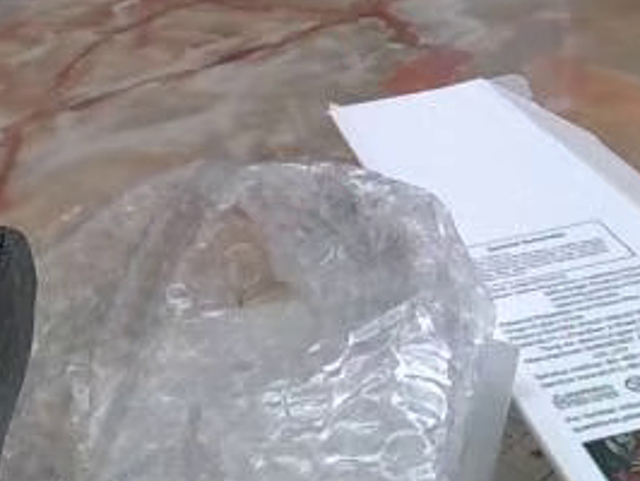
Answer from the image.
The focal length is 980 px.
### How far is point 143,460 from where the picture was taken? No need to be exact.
Roughly 0.20 meters.

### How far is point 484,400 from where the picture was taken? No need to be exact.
Roughly 0.19 meters.

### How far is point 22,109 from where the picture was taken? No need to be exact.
Roughly 0.56 meters.

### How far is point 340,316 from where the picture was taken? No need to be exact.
Roughly 0.19 meters.

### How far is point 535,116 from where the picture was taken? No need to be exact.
Roughly 0.33 meters.

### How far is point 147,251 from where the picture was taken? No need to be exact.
Roughly 0.26 meters.

